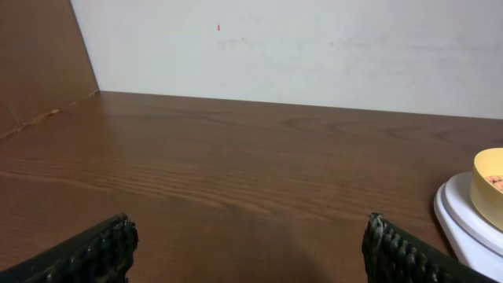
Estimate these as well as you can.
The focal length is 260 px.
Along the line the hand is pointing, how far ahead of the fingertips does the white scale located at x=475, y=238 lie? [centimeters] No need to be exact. Approximately 12 cm.
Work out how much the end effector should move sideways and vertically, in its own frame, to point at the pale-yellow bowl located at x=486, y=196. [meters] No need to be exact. 0.23 m to the right and 0.09 m down.
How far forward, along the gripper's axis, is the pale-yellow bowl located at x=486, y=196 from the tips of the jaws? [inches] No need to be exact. Approximately 5 in.
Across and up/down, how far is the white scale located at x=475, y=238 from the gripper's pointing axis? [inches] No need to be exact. 9 in to the right and 5 in down.
